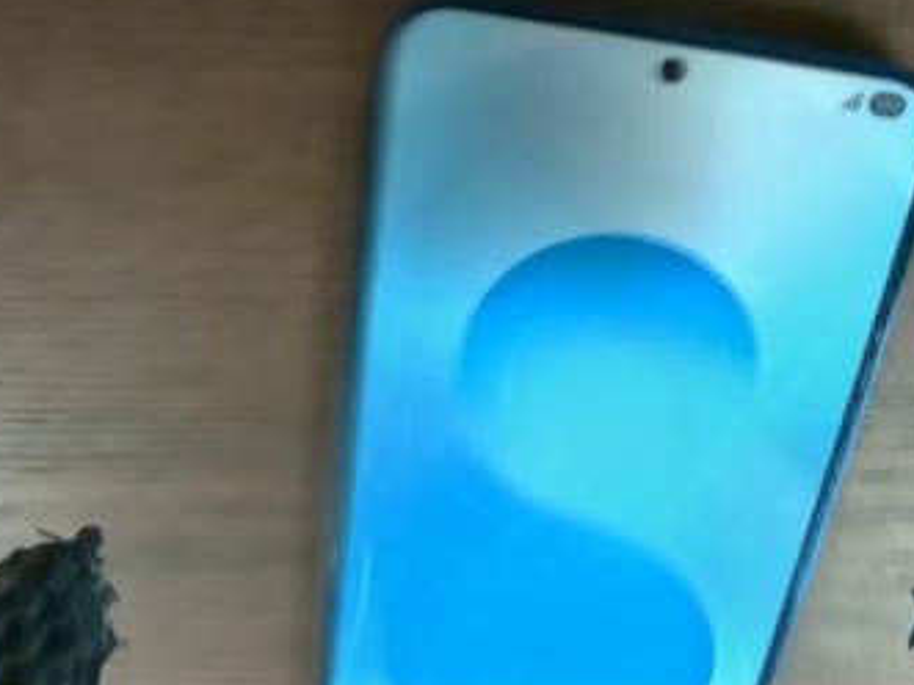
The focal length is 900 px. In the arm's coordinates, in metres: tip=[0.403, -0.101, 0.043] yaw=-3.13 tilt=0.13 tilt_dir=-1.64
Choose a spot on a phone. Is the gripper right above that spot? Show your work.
Phone: at (653, 186)
Going straight down, the gripper lands at: (526, 415)
Error right in the picture ≈ 0.017 m
Error up in the picture ≈ 0.036 m
Picture right, in the arm's axes = (cos(yaw), sin(yaw)) = (cos(-3.13), sin(-3.13)) = (-1.000, -0.012)
Picture up, in the arm's axes = (-sin(yaw), cos(yaw)) = (0.012, -1.000)
Move = error right · picture right + error up · picture up = 0.017 · (-1.000, -0.012) + 0.036 · (0.012, -1.000) = (-0.017, -0.036) m
New position = tip + move = (0.403, -0.101) + (-0.017, -0.036) = (0.386, -0.137) m
Length of the move = √((-0.017)² + (-0.036)²) = 0.040 m
Lined up (within 0.02 m)? 0.040 ≥ 0.02, so no
